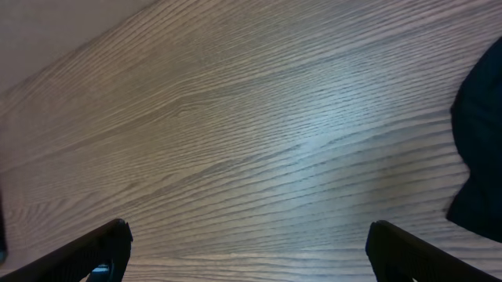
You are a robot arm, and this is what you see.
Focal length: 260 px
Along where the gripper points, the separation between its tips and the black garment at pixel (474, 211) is 11.1 centimetres.
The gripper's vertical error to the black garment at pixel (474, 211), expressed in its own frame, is 8.4 centimetres down.
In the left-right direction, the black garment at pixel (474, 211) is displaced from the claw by 20.6 centimetres to the right.
